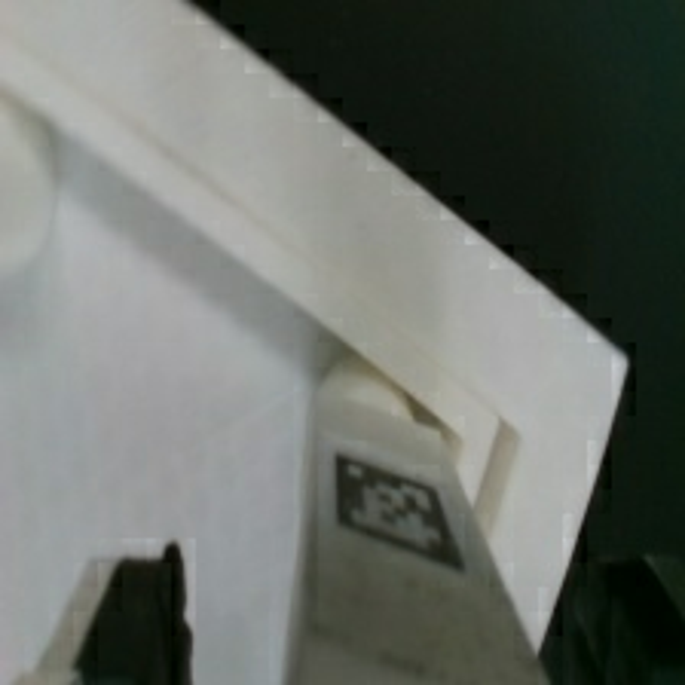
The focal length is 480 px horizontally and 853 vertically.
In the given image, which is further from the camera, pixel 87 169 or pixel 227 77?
pixel 87 169

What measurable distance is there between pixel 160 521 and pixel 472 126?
0.117 metres

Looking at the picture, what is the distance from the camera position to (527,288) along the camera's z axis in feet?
0.388

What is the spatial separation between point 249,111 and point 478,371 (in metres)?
0.066

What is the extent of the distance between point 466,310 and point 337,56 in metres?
0.056

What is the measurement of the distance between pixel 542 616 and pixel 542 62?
0.283 ft

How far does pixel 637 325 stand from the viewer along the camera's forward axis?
0.147 metres

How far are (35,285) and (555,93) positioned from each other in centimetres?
15.6

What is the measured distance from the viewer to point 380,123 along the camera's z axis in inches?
5.53

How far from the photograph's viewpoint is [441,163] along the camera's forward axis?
0.465ft

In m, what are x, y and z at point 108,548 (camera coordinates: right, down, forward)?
(-0.076, 0.038, 0.154)

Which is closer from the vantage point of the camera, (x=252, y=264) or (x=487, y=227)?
(x=252, y=264)

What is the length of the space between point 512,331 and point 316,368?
2.28 inches

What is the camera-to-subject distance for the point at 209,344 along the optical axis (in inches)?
5.79

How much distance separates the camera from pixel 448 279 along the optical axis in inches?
4.65

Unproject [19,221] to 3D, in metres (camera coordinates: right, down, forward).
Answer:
(-0.089, -0.018, 0.132)

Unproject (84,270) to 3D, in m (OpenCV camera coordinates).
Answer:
(-0.078, -0.011, 0.145)

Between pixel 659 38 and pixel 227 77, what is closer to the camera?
pixel 227 77

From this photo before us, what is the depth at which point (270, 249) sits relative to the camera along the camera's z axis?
0.384 ft

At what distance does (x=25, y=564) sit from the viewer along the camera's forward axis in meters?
0.154

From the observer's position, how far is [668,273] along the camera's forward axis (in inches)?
5.71
